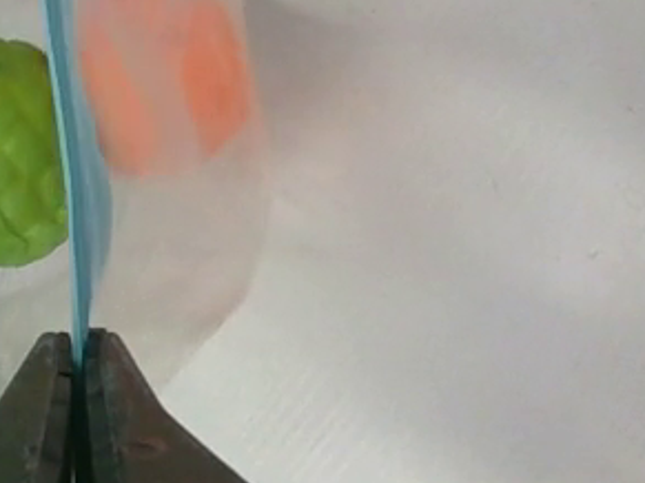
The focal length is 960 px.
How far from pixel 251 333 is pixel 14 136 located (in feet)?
0.530

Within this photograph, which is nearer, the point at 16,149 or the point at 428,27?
the point at 16,149

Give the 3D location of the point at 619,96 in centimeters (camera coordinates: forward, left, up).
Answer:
(35.0, -9.5, 4.9)

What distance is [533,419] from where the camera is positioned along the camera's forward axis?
356 millimetres

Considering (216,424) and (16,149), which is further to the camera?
(216,424)

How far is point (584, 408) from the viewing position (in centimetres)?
35.0

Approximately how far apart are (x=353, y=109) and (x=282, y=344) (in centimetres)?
9.7

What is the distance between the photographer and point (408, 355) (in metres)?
0.372

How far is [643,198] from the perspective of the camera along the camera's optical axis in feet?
1.136

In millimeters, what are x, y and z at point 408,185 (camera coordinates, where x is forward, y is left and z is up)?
(374, -29, 21)

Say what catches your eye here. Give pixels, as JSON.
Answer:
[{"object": "zipper", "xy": [74, 96]}]

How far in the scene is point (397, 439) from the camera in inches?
14.64

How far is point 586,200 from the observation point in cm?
35.2

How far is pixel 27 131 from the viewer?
0.851 ft

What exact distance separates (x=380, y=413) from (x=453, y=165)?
0.096 meters

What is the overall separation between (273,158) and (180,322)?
0.076m

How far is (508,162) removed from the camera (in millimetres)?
362
